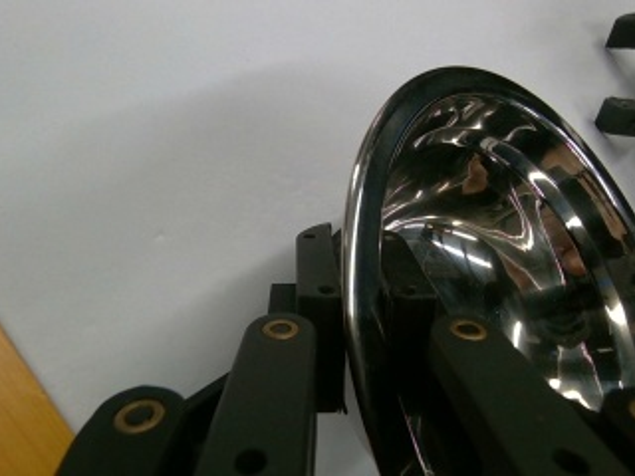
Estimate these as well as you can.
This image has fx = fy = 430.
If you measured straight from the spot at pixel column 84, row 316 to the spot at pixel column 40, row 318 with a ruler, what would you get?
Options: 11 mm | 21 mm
11 mm
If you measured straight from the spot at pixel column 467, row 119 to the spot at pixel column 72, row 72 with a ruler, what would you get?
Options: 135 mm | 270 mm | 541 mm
135 mm
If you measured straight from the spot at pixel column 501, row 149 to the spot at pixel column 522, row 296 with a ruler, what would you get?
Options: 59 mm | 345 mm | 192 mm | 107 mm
59 mm
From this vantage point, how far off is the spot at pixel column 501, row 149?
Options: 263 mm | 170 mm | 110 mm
170 mm
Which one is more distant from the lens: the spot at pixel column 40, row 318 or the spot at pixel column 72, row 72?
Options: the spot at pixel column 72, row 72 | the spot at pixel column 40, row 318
the spot at pixel column 72, row 72
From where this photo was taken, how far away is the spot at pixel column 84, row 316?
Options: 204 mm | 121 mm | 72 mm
121 mm
